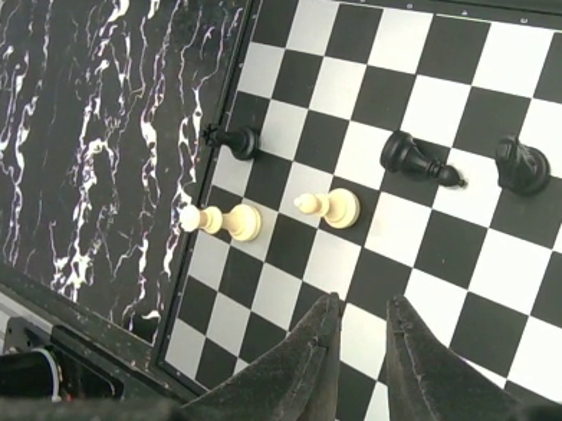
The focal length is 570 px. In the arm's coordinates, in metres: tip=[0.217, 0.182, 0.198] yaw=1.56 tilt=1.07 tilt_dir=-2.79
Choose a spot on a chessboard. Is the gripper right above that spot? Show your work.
Chessboard: at (536, 285)
Going straight down, the gripper lands at: (540, 298)
Error right in the picture ≈ -0.001 m
Error up in the picture ≈ 0.007 m
Picture right, in the arm's axes = (cos(yaw), sin(yaw)) = (cos(1.56), sin(1.56)) = (0.011, 1.000)
Picture up, in the arm's axes = (-sin(yaw), cos(yaw)) = (-1.000, 0.011)
Move = error right * picture right + error up * picture up = -0.001 * (0.011, 1.000) + 0.007 * (-1.000, 0.011) = (-0.007, -0.001) m
Goal = tip + move = (0.217, 0.182) + (-0.007, -0.001) = (0.210, 0.181) m
Distance to move = sqrt((-0.007)^2 + (-0.001)^2) = 0.007 m
Lined up (within 0.02 m)? 0.007 < 0.02, so yes
